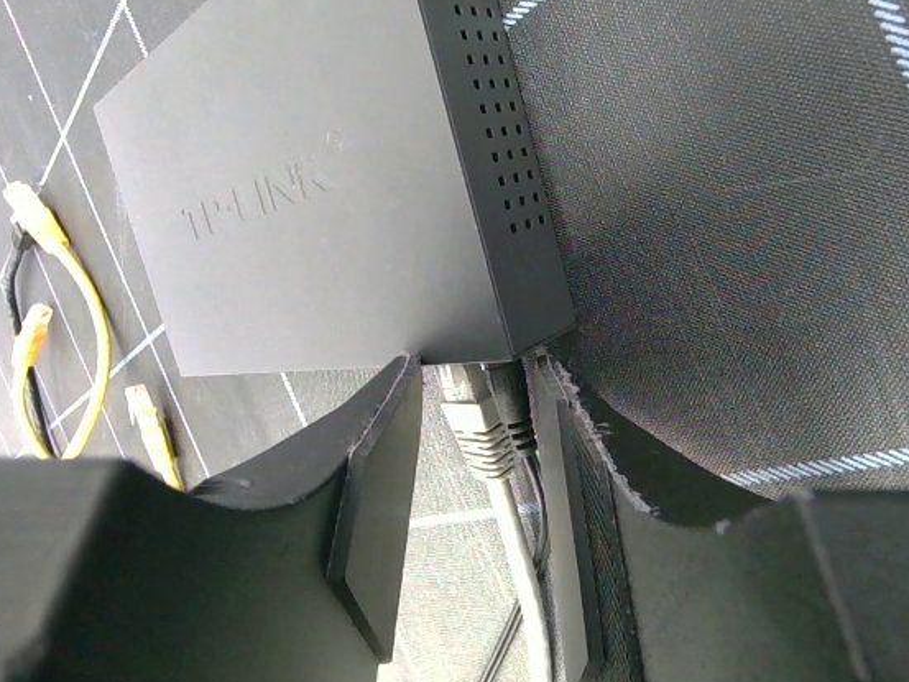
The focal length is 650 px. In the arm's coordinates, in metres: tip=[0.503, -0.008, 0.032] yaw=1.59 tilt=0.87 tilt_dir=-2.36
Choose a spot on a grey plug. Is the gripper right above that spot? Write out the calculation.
Grey plug: pixel (489, 424)
Where the gripper would land: (478, 374)
Offset right in the image: about 0.004 m
Offset up in the image: about -0.012 m
Image right, in the arm's axes = (cos(yaw), sin(yaw)) = (cos(1.59), sin(1.59)) = (-0.019, 1.000)
Image up, in the arm's axes = (-sin(yaw), cos(yaw)) = (-1.000, -0.019)
Move = offset right * image right + offset up * image up = 0.004 * (-0.019, 1.000) + (-0.012) * (-1.000, -0.019) = (0.012, 0.004) m
New position = tip + move = (0.503, -0.008) + (0.012, 0.004) = (0.515, -0.004) m
Length of the move = sqrt(0.012^2 + 0.004^2) = 0.013 m
Lined up (within 0.02 m)? 0.013 < 0.02, so yes
